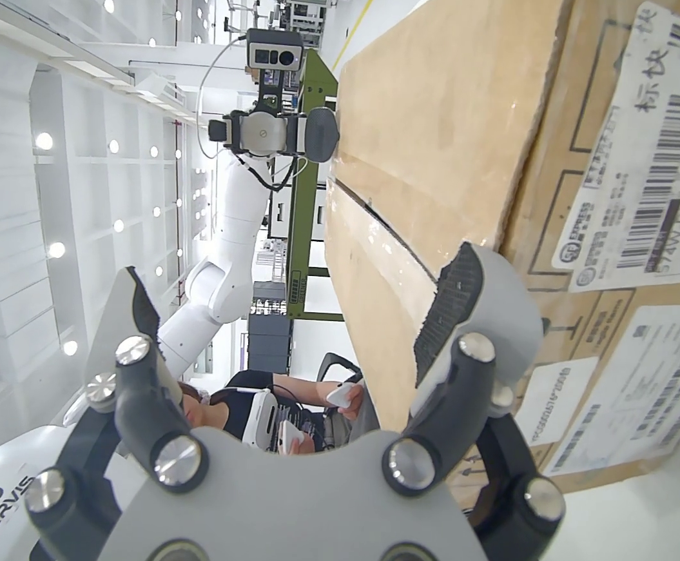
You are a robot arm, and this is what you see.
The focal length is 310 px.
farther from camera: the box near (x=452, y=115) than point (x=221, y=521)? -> Yes
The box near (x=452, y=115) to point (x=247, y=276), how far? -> Just about 505 mm.
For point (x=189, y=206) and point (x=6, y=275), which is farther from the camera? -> Point (x=189, y=206) is deeper.
